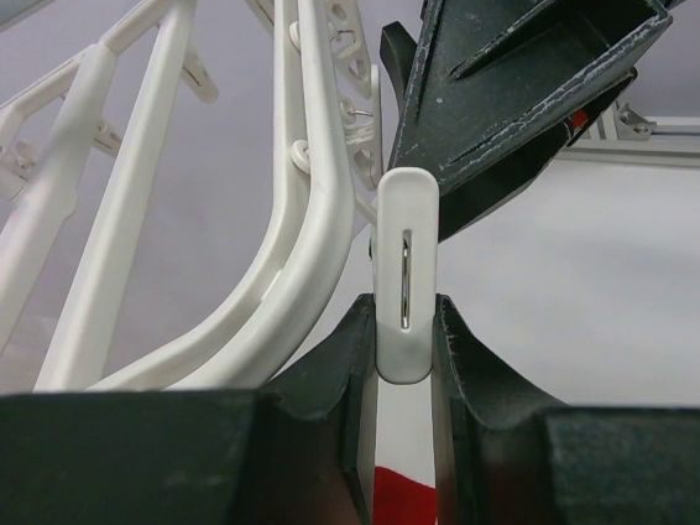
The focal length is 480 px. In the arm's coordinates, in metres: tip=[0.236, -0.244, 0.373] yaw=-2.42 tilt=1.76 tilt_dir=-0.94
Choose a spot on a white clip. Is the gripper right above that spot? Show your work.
White clip: at (406, 258)
Spot straight below the gripper: (405, 308)
Gap right in the picture ≈ 0.013 m
Gap up in the picture ≈ -0.010 m (measured in the arm's xy plane; from this camera angle, the point appears above the landing spot)
Picture right, in the arm's axes = (cos(yaw), sin(yaw)) = (cos(-2.42), sin(-2.42)) = (-0.751, -0.661)
Picture up, in the arm's axes = (-sin(yaw), cos(yaw)) = (0.661, -0.751)
Move = gap right × picture right + gap up × picture up = 0.013 × (-0.751, -0.661) + (-0.010) × (0.661, -0.751) = (-0.016, -0.001) m
New position = tip + move = (0.236, -0.244) + (-0.016, -0.001) = (0.220, -0.245) m
Distance to move = √((-0.016)² + (-0.001)²) = 0.016 m
Lined up (within 0.02 m)? 0.016 < 0.02, so yes
